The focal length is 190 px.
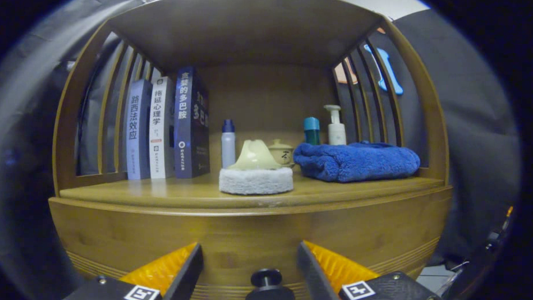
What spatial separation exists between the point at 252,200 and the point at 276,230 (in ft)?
0.118

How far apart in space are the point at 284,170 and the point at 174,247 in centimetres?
12.7

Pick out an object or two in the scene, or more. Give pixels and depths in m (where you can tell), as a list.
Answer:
- tabletop (153, 192)
- black drawer knob (269, 290): 0.089 m
- closed drawer (245, 243): 0.127 m

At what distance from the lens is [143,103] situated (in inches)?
12.87

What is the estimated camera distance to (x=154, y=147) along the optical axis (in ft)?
1.080

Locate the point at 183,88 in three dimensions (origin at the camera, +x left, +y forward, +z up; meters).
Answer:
(0.165, 0.345, 0.153)

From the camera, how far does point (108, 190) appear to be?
0.546 ft

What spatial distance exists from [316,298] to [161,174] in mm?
353

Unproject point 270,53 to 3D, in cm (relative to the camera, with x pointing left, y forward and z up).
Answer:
(-1.6, 47.8, 31.9)

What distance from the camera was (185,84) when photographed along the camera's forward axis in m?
0.346

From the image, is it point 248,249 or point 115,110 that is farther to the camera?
point 115,110

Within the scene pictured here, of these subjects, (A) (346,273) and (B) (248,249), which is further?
(B) (248,249)

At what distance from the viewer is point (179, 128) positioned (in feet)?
1.103

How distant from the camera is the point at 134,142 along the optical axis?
0.313m

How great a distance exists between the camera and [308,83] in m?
0.551

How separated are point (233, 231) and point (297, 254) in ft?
0.188

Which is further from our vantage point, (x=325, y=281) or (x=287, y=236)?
(x=287, y=236)

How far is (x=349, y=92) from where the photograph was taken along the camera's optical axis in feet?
1.517
